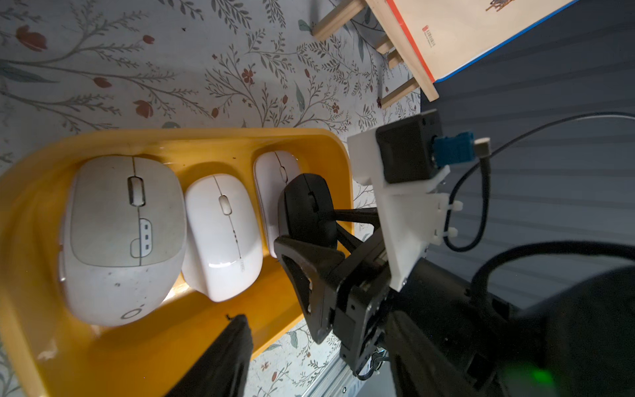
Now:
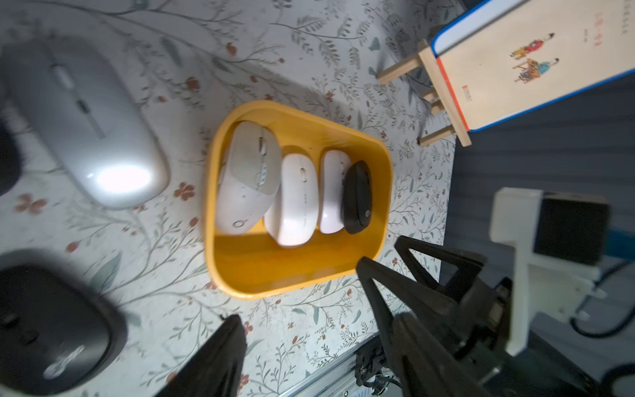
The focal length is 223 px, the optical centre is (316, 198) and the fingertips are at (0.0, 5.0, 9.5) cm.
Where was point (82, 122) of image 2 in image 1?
out of view
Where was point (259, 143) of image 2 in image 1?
[129, 189]
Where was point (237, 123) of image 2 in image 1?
[75, 167]
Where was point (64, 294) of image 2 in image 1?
out of view
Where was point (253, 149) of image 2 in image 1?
[117, 203]
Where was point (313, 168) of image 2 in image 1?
[242, 187]
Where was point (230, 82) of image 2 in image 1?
[52, 99]
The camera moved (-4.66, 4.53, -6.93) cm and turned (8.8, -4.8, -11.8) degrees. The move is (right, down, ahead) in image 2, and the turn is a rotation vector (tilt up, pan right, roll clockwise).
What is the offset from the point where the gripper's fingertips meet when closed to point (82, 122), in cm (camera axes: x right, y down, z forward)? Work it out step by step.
Same point in image 1: out of view, so can't triangulate
Depth by eye ≈ 14.5 cm
Right of the camera ≈ -15.3 cm
Down from the camera ≈ -4.6 cm
From the fingertips = (right, down, depth) - fingertips = (-15.3, -4.6, 14.5) - (0.0, 5.0, 9.5) = (-15.3, -9.6, 5.0) cm
If I closed now, would that point be between the fingertips? no
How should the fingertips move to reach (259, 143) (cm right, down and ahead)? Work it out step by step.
Same point in image 1: (129, 189)
Lens distortion: small
Without the rotation = (129, 189) rotated by (-8.8, 4.8, 11.8) degrees = (162, 189)
Disparity in x = 162 - 259 = -97 px
Pixels from centre = 162 - 316 = -154 px
Depth = (focal length * move right - pixels from centre * move ahead) / disparity = (223 * (-4.66) - (-154) * (-6.93)) / (-97) = (-1039.18 - 1067.22) / (-97) = -2106.4 / (-97) = 21.7 cm
Right of the camera ≈ -5.5 cm
Down from the camera ≈ -5.0 cm
From the fingertips = (right, down, depth) - fingertips = (-5.5, -5.0, 21.7) - (0.0, 5.0, 9.5) = (-5.5, -10.0, 12.2) cm
If I closed now, would that point be between the fingertips? no
